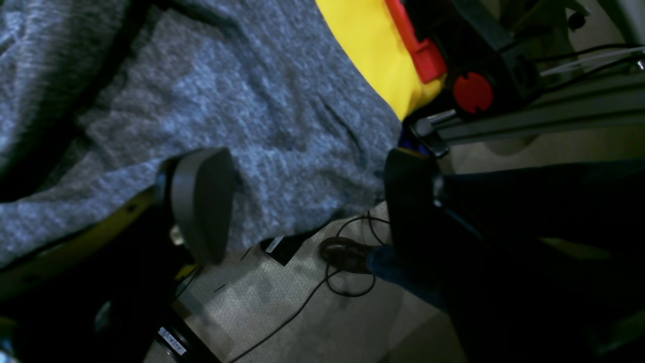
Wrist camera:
Less than 0.03 meters from the camera: is that where pixel x=205, y=202 is? True or false?
Answer: False
Less than 0.3 meters from the camera: is that where pixel x=413, y=71 is? True or false?
Answer: True
Less than 0.3 meters from the camera: is that where the red clamp at pixel x=418, y=45 is? True or false?
Answer: True
Less than 2 meters from the camera: is that where the grey carpet floor at pixel x=312, y=313 is? True or false?
Answer: True
Less than 0.2 meters from the camera: is that where pixel x=7, y=88 is? True or false?
Answer: True
